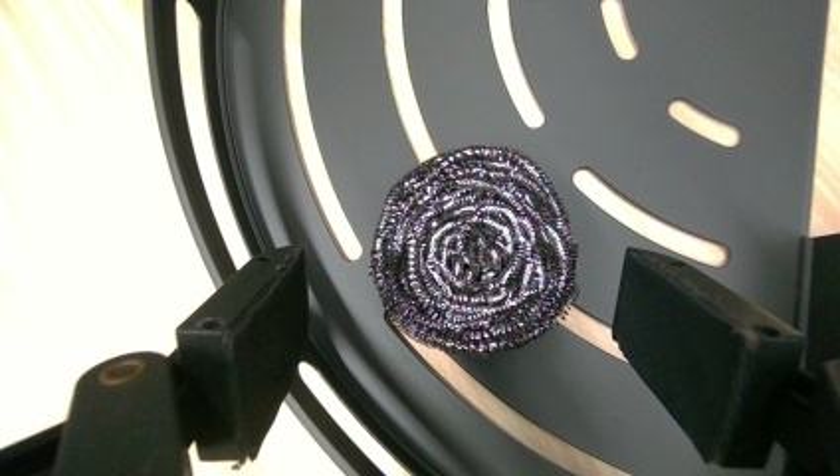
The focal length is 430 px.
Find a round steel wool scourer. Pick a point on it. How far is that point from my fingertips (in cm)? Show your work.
Where the fingertips would meet: pixel (453, 262), depth ~ 11.2 cm
Round steel wool scourer: pixel (474, 254), depth ~ 11.3 cm
Forward = object depth - fingertip depth = 11.3 - 11.2 = 0.1 cm
Right of the fingertips ~ 0.6 cm
Down from the fingertips ~ -0.2 cm
Straight-line distance = sqrt(forward**2 + right**2 + down**2) = sqrt(0.1**2 + 0.6**2 + (-0.2)**2) = 0.6 cm
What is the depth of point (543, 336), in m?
0.15
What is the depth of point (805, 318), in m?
0.14
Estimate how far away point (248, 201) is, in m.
0.16
